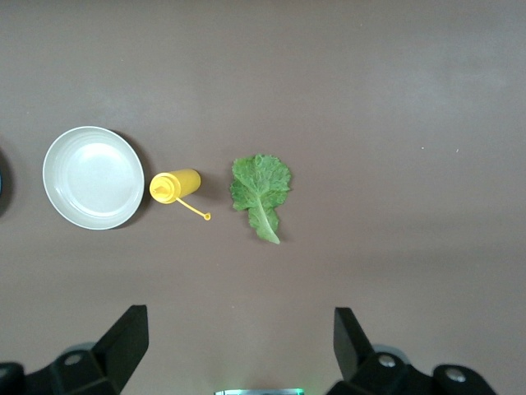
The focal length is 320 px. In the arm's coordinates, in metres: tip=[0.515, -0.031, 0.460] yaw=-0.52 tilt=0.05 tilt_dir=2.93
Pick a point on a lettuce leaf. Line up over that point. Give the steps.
Lettuce leaf: pixel (260, 188)
Spot straight below the gripper: (268, 199)
Gap right in the image ≈ -0.016 m
Gap up in the image ≈ 0.021 m
Image right, in the arm's axes = (cos(yaw), sin(yaw)) = (cos(-0.52), sin(-0.52)) = (0.868, -0.497)
Image up, in the arm's axes = (-sin(yaw), cos(yaw)) = (0.497, 0.868)
Move = gap right * image right + gap up * image up = -0.016 * (0.868, -0.497) + 0.021 * (0.497, 0.868) = (-0.003, 0.026) m
Goal = tip + move = (0.515, -0.031) + (-0.003, 0.026) = (0.512, -0.005) m
Distance to move = sqrt((-0.003)^2 + 0.026^2) = 0.026 m
Lined up before moving (within 0.02 m)? 0.026 >= 0.02, so no
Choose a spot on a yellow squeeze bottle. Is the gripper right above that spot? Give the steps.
Yellow squeeze bottle: pixel (170, 185)
Spot straight below the gripper: (268, 199)
Gap right in the image ≈ -0.143 m
Gap up in the image ≈ 0.040 m
Image right, in the arm's axes = (cos(yaw), sin(yaw)) = (cos(-0.52), sin(-0.52)) = (0.868, -0.497)
Image up, in the arm's axes = (-sin(yaw), cos(yaw)) = (0.497, 0.868)
Move = gap right * image right + gap up * image up = -0.143 * (0.868, -0.497) + 0.040 * (0.497, 0.868) = (-0.104, 0.106) m
Goal = tip + move = (0.515, -0.031) + (-0.104, 0.106) = (0.411, 0.075) m
Distance to move = sqrt((-0.104)^2 + 0.106^2) = 0.148 m
Lined up (within 0.02 m)? 0.148 >= 0.02, so no
